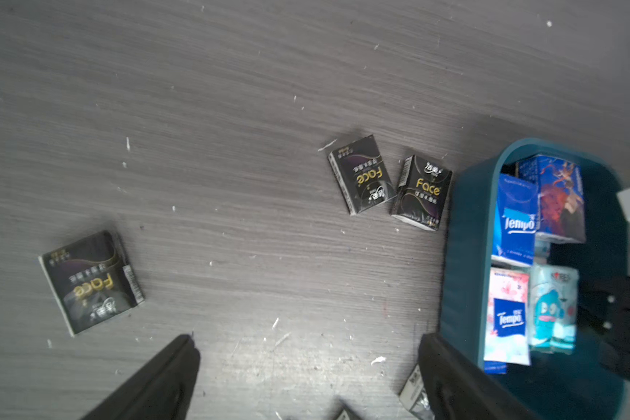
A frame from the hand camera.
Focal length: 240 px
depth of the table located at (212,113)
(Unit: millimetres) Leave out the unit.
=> 237
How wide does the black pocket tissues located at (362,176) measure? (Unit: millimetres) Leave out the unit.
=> 49
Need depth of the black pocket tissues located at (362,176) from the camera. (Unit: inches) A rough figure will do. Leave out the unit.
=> 9
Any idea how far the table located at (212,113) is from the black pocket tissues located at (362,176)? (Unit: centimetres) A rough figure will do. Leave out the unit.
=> 16
